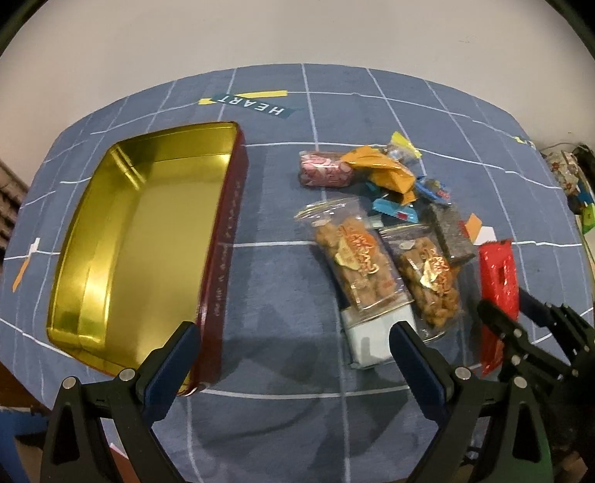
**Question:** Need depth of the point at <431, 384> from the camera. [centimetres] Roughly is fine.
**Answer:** 6

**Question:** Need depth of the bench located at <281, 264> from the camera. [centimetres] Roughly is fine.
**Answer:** 20

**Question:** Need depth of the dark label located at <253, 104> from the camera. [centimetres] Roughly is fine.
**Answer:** 30

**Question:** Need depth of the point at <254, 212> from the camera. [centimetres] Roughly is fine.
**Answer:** 22

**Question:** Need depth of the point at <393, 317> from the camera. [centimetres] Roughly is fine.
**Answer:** 16

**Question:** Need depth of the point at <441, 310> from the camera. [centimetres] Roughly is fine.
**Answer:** 16

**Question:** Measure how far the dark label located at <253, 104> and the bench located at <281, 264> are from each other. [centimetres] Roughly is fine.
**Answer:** 24

